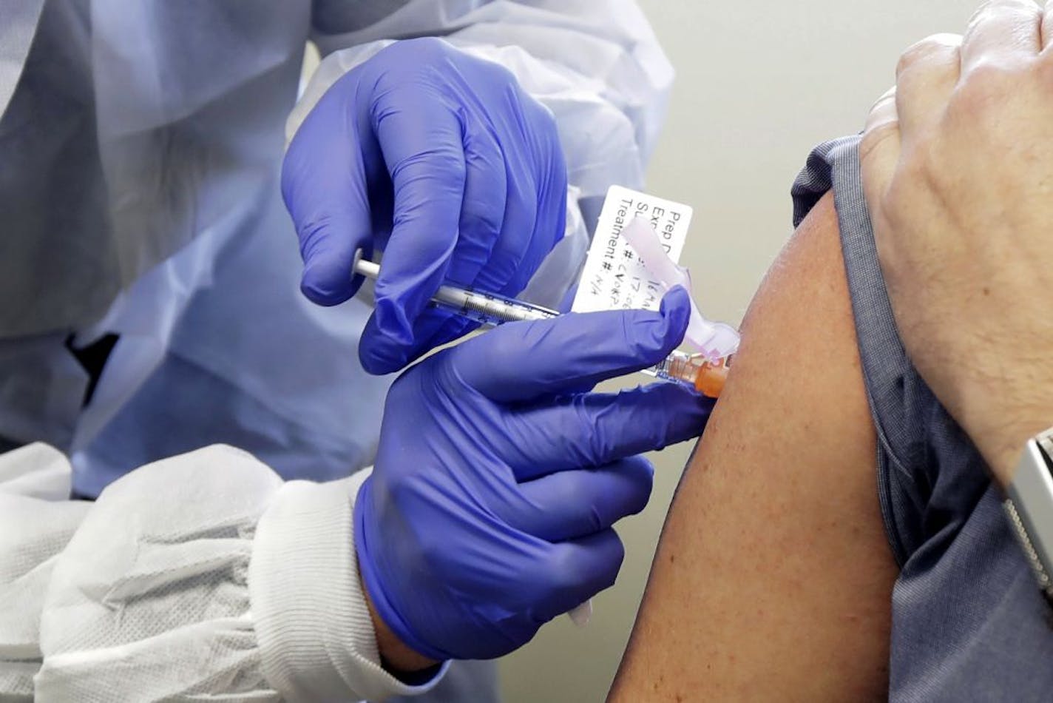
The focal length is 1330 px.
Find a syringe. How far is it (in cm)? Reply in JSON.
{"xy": [521, 313], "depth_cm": 45.0}
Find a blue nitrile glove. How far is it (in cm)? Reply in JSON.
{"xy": [516, 476], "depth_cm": 43.7}
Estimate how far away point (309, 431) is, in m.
0.595
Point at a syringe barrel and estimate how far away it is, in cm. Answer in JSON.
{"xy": [489, 307], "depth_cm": 45.1}
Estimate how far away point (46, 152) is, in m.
0.526
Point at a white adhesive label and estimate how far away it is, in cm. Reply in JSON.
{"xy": [620, 258], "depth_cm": 42.3}
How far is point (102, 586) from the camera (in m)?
0.446
